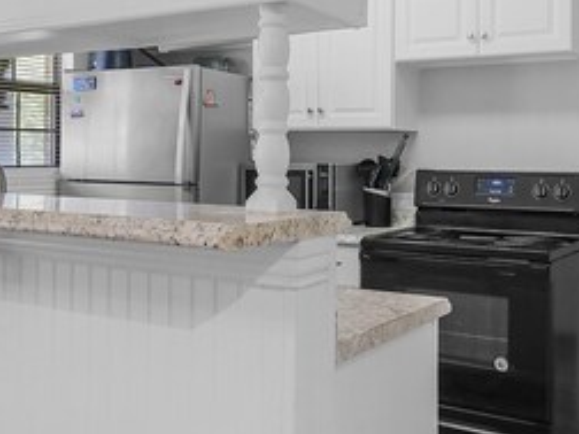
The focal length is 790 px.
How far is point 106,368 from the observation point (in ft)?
4.87

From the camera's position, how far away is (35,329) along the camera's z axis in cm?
159

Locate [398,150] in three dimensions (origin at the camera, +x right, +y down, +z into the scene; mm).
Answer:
(537, -336, 3920)

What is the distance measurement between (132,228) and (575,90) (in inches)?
113

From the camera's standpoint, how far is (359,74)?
3667mm

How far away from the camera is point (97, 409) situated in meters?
1.50

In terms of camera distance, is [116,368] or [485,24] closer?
[116,368]

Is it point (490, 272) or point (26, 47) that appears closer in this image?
point (26, 47)

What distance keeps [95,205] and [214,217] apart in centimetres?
35

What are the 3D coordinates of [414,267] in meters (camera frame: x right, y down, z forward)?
(0.49, 0.19, 3.18)

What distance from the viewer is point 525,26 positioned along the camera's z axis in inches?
129

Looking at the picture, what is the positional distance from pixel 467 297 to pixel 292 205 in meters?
1.95

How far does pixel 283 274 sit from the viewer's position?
49.1 inches

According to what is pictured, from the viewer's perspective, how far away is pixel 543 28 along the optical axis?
324cm

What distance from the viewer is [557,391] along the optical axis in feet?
10.0

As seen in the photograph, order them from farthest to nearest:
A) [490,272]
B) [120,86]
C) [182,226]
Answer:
[120,86]
[490,272]
[182,226]

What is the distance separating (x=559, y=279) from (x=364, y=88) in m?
1.23

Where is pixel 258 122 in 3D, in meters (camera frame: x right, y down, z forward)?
(-0.05, -0.16, 1.30)

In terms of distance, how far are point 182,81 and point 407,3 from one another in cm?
109

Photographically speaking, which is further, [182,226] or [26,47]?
[26,47]

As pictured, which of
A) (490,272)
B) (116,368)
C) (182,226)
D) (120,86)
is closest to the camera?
(182,226)

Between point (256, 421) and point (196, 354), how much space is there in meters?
0.15

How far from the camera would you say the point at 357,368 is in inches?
58.0
